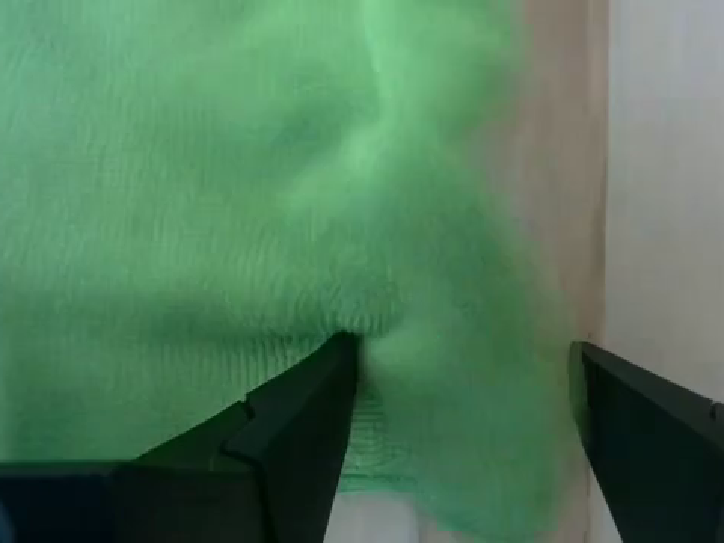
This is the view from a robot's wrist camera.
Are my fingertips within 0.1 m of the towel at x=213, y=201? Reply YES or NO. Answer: YES
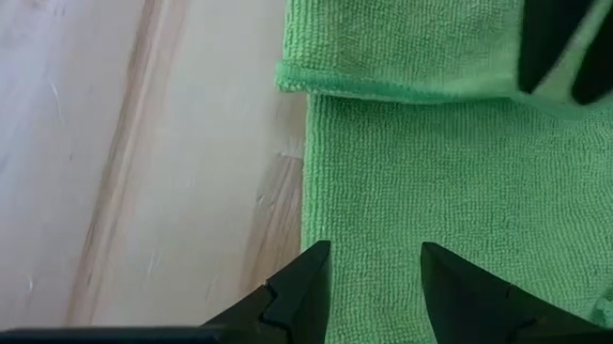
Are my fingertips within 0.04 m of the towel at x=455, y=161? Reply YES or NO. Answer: NO
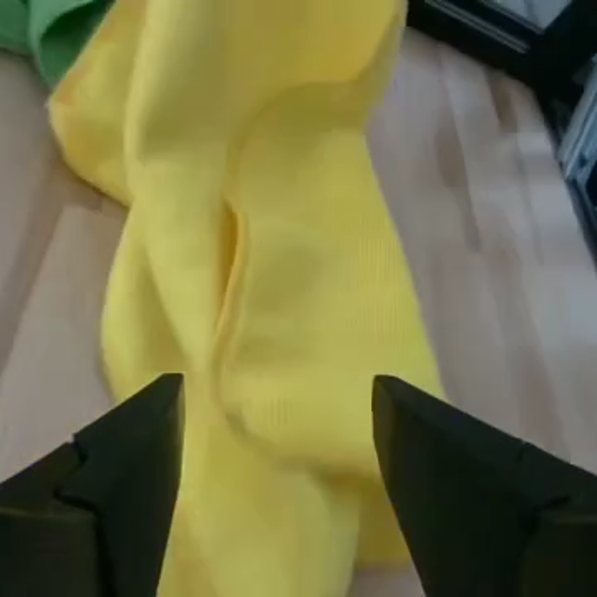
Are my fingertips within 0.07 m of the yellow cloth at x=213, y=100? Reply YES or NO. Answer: NO
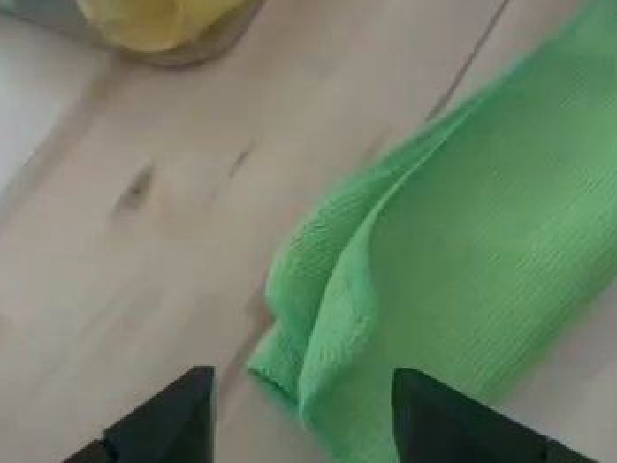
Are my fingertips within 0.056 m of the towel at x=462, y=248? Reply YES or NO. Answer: NO
